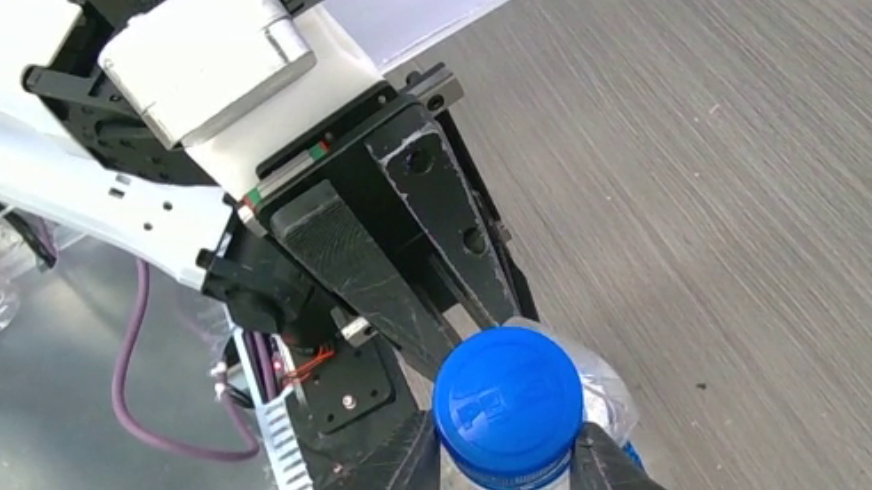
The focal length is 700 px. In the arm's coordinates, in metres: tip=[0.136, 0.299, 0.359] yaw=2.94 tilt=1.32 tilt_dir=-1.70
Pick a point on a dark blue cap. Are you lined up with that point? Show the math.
Dark blue cap: pixel (507, 387)
Where the gripper would land, going straight down: (502, 431)
Error right in the picture ≈ 0.005 m
Error up in the picture ≈ 0.003 m
Picture right, in the arm's axes = (cos(yaw), sin(yaw)) = (cos(2.94), sin(2.94)) = (-0.980, 0.200)
Picture up, in the arm's axes = (-sin(yaw), cos(yaw)) = (-0.200, -0.980)
Move = error right × picture right + error up × picture up = 0.005 × (-0.980, 0.200) + 0.003 × (-0.200, -0.980) = (-0.005, -0.002) m
Goal = tip + move = (0.136, 0.299) + (-0.005, -0.002) = (0.131, 0.297) m
Distance to move = √((-0.005)² + (-0.002)²) = 0.005 m
Lined up (within 0.02 m)? 0.005 < 0.02, so yes
